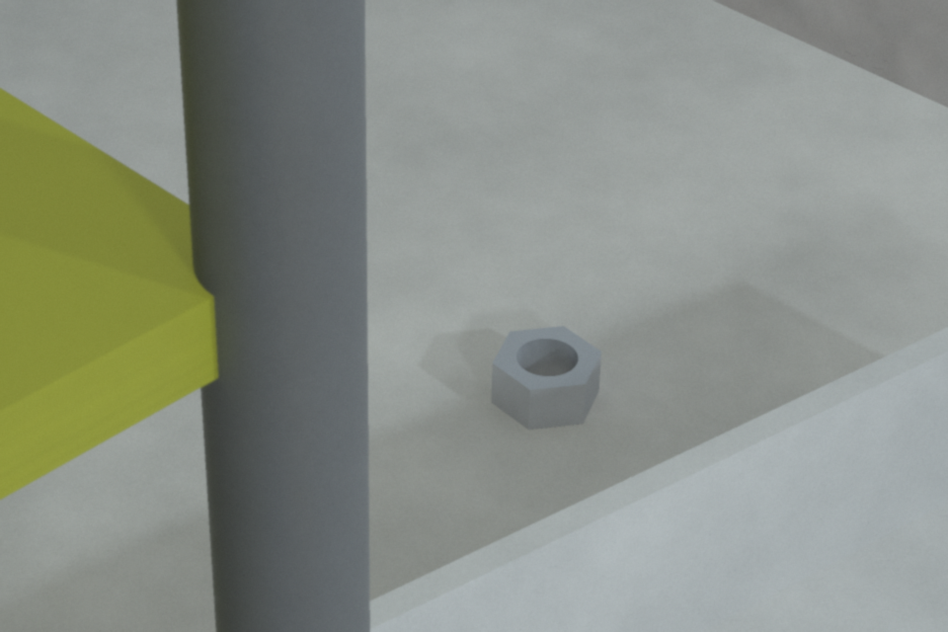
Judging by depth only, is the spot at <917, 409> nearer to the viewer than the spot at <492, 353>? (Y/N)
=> Y.
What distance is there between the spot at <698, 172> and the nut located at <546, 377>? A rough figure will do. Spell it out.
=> Thirteen centimetres.
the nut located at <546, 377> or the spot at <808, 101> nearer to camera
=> The nut located at <546, 377>.
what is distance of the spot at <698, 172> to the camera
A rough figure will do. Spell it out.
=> Seventy-one centimetres.
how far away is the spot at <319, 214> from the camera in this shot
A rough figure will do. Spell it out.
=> Twenty-eight centimetres.
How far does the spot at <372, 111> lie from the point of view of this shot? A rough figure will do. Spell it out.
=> Seventy-four centimetres.
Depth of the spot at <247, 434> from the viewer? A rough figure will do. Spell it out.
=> Thirty centimetres.
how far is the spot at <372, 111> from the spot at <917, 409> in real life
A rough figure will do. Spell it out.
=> Twenty-five centimetres.
